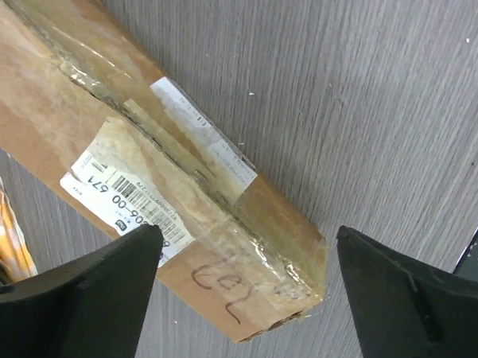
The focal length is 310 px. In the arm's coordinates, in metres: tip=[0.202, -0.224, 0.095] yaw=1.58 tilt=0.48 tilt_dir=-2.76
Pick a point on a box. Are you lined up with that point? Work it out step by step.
Box: pixel (96, 119)
Spot straight below the gripper: (262, 193)
Error right in the picture: about -0.078 m
Error up in the picture: about 0.048 m
Picture right, in the arm's axes = (cos(yaw), sin(yaw)) = (cos(1.58), sin(1.58)) = (-0.009, 1.000)
Picture up, in the arm's axes = (-sin(yaw), cos(yaw)) = (-1.000, -0.009)
Move = error right * picture right + error up * picture up = -0.078 * (-0.009, 1.000) + 0.048 * (-1.000, -0.009) = (-0.047, -0.078) m
New position = tip + move = (0.202, -0.224) + (-0.047, -0.078) = (0.155, -0.302) m
Length of the move = sqrt((-0.047)^2 + (-0.078)^2) = 0.091 m
Lined up (within 0.02 m)? 0.091 >= 0.02, so no
